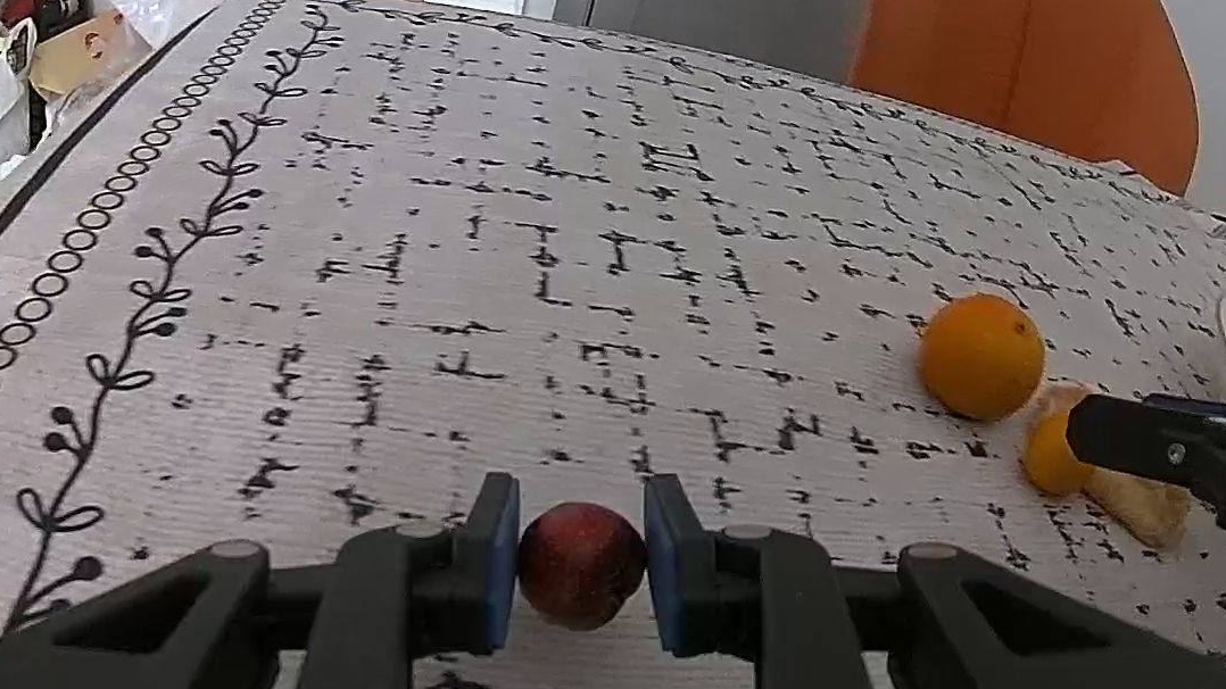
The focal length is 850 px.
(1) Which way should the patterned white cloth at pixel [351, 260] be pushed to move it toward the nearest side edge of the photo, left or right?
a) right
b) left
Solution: b)
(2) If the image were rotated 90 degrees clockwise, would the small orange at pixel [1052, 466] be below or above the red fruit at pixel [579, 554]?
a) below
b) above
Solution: a)
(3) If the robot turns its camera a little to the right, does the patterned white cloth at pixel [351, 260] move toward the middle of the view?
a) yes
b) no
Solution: b)
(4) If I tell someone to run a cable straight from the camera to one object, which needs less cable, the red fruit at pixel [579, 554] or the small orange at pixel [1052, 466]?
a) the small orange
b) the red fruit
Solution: b)
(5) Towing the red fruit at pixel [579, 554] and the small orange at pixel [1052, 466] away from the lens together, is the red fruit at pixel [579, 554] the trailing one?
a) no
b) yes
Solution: b)
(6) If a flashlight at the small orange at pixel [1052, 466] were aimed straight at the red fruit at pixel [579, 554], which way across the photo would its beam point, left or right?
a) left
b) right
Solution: a)
